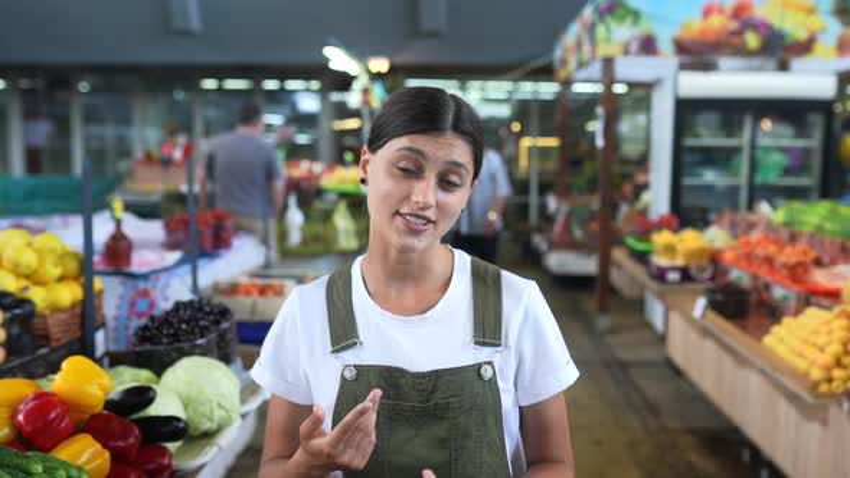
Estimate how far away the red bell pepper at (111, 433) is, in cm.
197.8
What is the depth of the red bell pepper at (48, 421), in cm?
184.1
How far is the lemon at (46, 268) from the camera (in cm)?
267.4
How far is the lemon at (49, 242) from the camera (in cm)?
279.7
